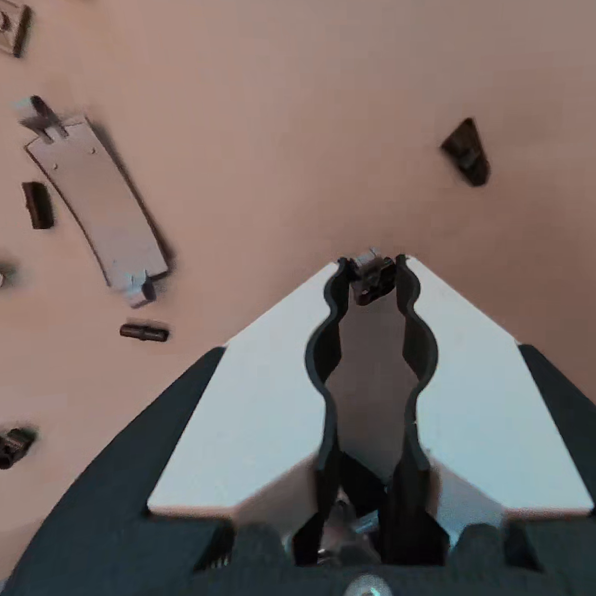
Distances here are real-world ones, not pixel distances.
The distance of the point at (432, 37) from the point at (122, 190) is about 12 cm.
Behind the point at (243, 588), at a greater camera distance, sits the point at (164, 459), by 2 cm.
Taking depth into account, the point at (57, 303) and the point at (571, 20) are 21 cm apart.
